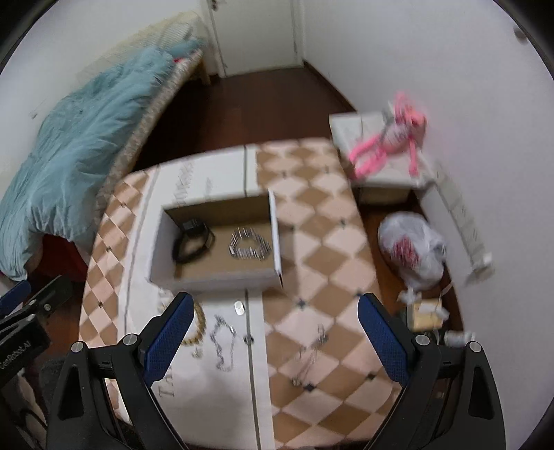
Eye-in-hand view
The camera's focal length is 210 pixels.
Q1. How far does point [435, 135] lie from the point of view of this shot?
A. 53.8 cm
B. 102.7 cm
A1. A. 53.8 cm

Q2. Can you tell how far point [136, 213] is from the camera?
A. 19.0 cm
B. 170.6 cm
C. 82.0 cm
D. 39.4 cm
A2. D. 39.4 cm

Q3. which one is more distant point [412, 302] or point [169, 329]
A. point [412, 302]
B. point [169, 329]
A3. A. point [412, 302]

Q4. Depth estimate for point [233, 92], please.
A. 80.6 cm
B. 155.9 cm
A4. B. 155.9 cm

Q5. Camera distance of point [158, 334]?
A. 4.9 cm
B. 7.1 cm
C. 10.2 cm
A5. B. 7.1 cm

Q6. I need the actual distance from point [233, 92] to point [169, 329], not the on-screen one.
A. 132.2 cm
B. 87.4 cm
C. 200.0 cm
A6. C. 200.0 cm

